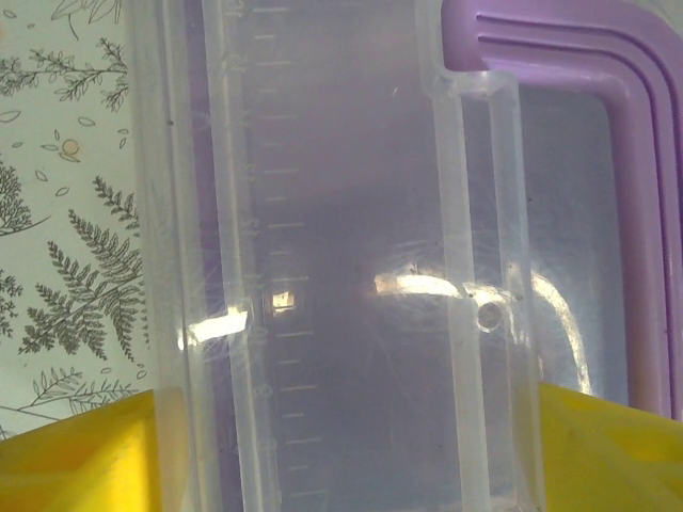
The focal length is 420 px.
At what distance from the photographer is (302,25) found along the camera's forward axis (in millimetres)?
193

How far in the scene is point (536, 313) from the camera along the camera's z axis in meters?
0.205

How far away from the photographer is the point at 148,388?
0.653 feet

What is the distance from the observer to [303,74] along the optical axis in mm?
194

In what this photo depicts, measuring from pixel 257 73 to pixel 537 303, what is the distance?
0.572ft

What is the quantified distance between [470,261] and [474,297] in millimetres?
17

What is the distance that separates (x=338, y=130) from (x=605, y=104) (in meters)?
0.134

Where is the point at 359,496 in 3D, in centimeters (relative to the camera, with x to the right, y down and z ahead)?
(0.6, 11.2, 19.2)

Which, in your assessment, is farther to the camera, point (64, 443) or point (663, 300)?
point (663, 300)

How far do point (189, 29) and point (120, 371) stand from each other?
0.540 ft

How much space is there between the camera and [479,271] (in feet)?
0.655

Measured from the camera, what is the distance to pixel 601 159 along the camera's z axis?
0.206 m

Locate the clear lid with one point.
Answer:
(342, 213)

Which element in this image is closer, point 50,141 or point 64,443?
point 64,443

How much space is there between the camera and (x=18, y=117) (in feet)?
0.642

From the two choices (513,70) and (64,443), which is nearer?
(64,443)

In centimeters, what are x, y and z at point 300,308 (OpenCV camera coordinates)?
(-2.1, 2.4, 19.3)

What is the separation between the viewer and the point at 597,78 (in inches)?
7.95
